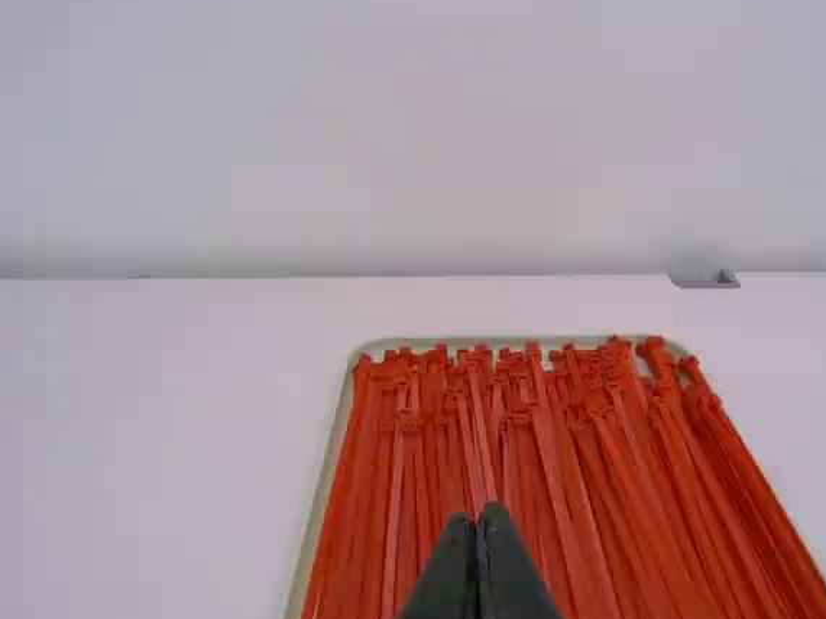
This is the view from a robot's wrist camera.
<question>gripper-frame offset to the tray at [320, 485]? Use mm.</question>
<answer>left by 92mm, then down by 155mm, then forward by 190mm</answer>
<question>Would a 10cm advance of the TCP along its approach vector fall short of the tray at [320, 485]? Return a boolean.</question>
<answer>true</answer>
